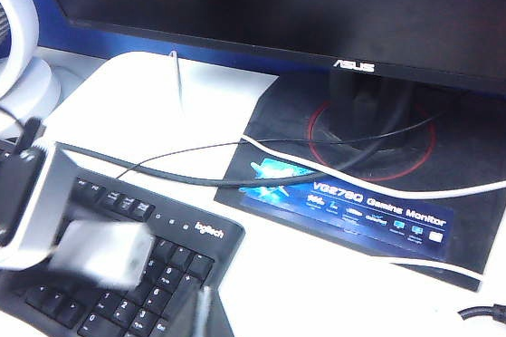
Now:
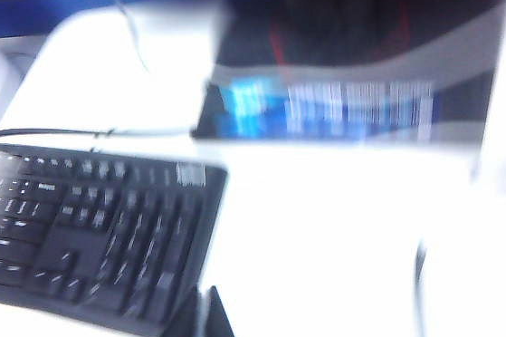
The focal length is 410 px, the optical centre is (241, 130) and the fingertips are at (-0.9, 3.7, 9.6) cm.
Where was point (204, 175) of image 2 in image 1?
[221, 227]
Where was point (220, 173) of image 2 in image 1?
[237, 229]
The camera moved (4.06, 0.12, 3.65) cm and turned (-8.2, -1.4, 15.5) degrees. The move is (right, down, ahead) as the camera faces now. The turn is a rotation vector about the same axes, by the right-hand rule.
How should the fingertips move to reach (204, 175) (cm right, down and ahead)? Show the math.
In image 1: (221, 227)
Lens distortion: small
With the camera's turn undone = (221, 227) rotated by (8.2, 1.4, -15.5) degrees = (250, 168)
Parallax in x = 250 - 204 = 46 px
Pixels from centre = 250 - 241 = 9 px
Depth = (focal length * move right - pixels from centre * move ahead) / parallax = (410 * 4.06 - 9 * 3.65) / 46 = (1664.6 - 32.85) / 46 = 1631.75 / 46 = 35.5 cm
Right of the camera = (x - centre x) * depth / focal length = (204 - 241) * 35.5 / 410 = -3.2 cm
Down from the camera = (y - centre y) * depth / focal length = (175 - 130) * 35.5 / 410 = 3.9 cm
From the fingertips = (right, down, depth) - fingertips = (-3.2, 3.9, 35.5) - (-0.9, 3.7, 9.6) = (-2.3, 0.2, 25.9) cm
Between the fingers? no
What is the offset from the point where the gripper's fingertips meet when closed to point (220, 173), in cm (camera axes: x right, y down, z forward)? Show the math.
In image 1: (237, 229)
Lens distortion: small
With the camera's turn undone = (237, 229) rotated by (8.2, 1.4, -15.5) degrees = (265, 166)
Parallax in x = 265 - 220 = 45 px
Pixels from centre = 265 - 241 = 24 px
Depth = (focal length * move right - pixels from centre * move ahead) / parallax = (410 * 4.06 - 24 * 3.65) / 45 = (1664.6 - 87.6) / 45 = 1577 / 45 = 35.0 cm
Right of the camera = (x - centre x) * depth / focal length = (220 - 241) * 35.0 / 410 = -1.8 cm
Down from the camera = (y - centre y) * depth / focal length = (173 - 130) * 35.0 / 410 = 3.7 cm
From the fingertips = (right, down, depth) - fingertips = (-1.8, 3.7, 35.0) - (-0.9, 3.7, 9.6) = (-0.9, 0.0, 25.4) cm
Between the fingers? no
